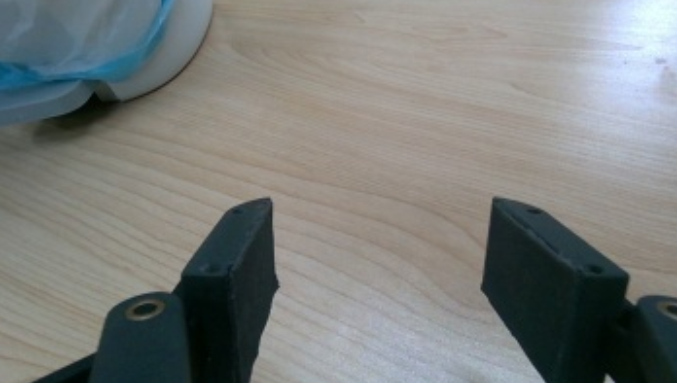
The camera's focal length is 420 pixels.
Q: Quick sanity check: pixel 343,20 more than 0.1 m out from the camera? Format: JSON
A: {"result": true}
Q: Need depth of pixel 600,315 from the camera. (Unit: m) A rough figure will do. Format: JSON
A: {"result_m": 0.07}
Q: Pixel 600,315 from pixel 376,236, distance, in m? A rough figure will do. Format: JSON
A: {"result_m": 0.11}
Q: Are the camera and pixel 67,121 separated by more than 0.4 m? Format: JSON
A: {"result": false}
